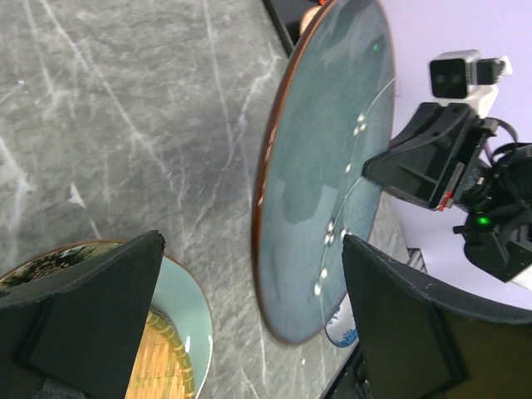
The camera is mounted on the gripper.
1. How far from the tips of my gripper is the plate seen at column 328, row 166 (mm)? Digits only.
92
